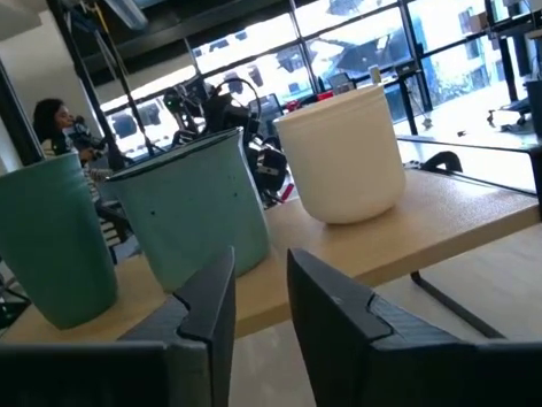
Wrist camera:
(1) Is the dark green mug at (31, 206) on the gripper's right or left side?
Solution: left
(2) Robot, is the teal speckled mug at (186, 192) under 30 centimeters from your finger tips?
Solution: yes
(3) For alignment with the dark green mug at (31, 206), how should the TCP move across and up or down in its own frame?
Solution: left: 15 centimeters; down: 4 centimeters
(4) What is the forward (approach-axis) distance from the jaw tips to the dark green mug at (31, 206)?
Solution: 14 centimeters
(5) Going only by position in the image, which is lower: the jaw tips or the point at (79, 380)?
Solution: the point at (79, 380)
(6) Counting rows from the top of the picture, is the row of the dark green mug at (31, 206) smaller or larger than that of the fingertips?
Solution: smaller
